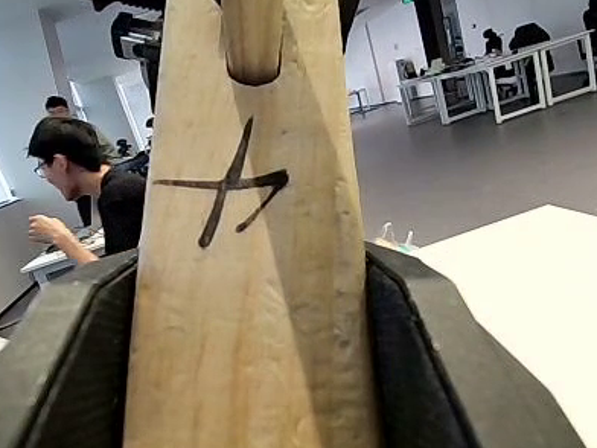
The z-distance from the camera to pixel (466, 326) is 6.6 cm.
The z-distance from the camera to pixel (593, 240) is 71.0 cm.
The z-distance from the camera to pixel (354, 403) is 7.4 cm.
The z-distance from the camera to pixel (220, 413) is 7.1 cm.
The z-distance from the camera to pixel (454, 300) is 7.2 cm.
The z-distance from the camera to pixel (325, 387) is 7.4 cm.
